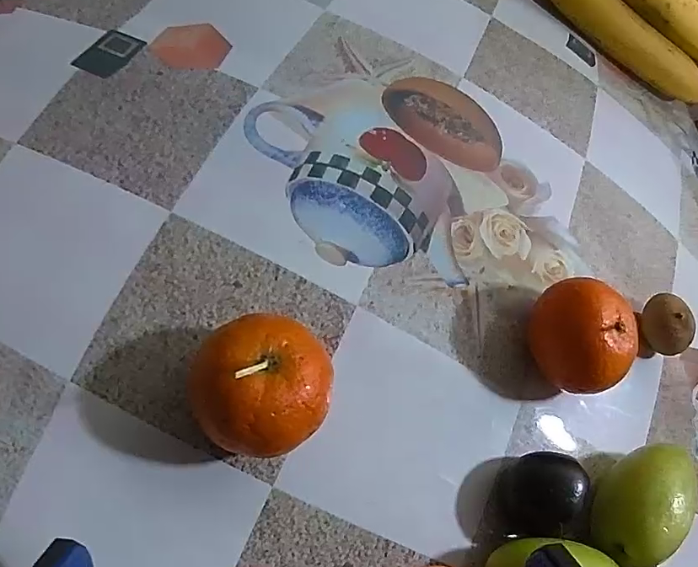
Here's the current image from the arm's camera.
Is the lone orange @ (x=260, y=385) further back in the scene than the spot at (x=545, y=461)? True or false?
False.

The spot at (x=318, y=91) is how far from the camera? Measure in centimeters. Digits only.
19.1

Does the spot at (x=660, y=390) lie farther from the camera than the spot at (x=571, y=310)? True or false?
True.

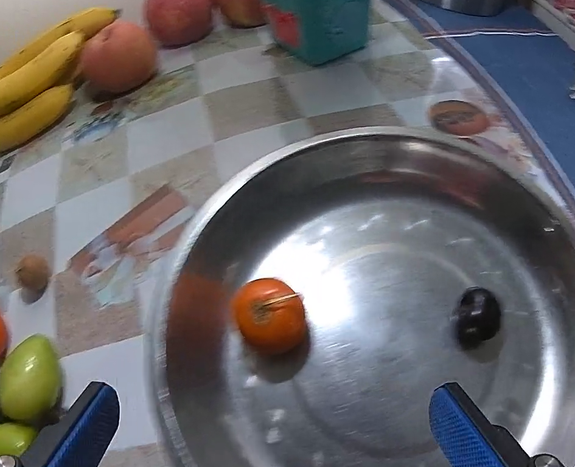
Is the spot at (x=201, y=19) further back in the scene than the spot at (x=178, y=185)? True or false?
True.

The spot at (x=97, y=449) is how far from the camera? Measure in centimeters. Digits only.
8.1

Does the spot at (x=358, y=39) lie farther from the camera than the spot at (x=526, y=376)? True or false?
True.

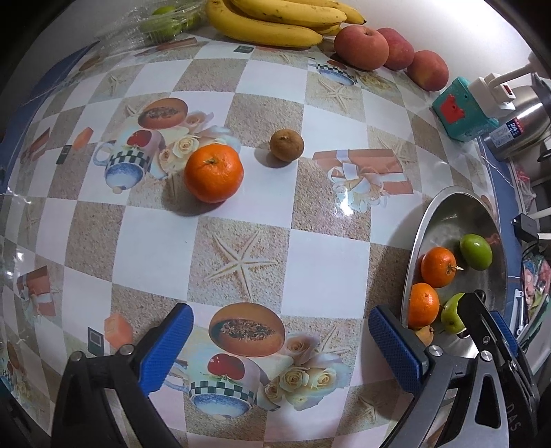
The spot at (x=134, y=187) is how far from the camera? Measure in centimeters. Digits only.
13.7

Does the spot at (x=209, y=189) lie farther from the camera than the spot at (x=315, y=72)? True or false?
False.

